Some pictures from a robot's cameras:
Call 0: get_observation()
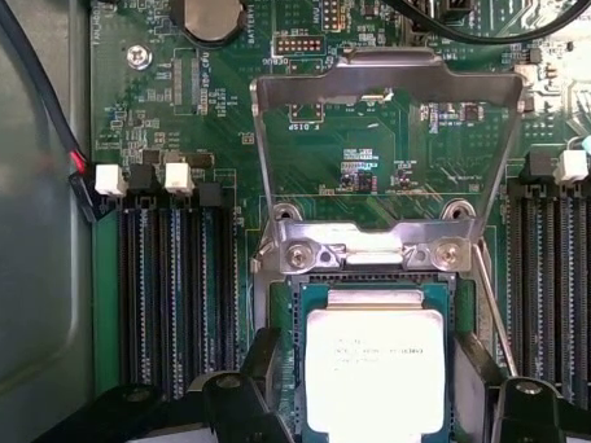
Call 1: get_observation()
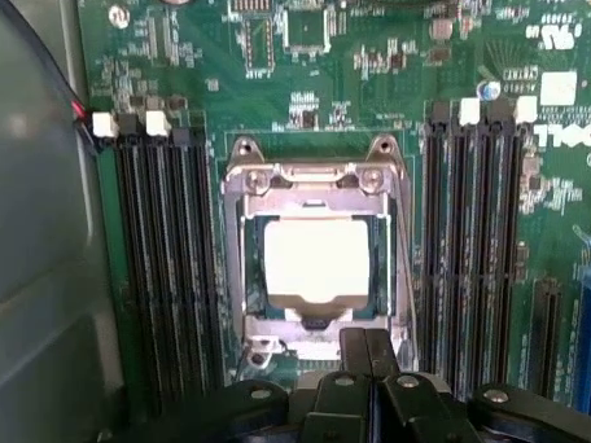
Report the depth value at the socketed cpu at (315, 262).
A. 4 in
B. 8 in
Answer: B
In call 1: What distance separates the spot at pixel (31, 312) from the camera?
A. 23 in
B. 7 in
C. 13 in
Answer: B
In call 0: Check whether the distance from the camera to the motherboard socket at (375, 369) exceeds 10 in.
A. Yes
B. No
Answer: B
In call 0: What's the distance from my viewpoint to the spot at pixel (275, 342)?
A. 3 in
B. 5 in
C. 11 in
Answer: B
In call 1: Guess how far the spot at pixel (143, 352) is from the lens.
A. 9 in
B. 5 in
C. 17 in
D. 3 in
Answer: A
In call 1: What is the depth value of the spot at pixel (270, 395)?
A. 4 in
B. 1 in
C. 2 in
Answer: A
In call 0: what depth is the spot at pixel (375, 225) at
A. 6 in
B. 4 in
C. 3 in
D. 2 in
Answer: A
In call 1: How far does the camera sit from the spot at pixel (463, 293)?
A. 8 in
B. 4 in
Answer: A
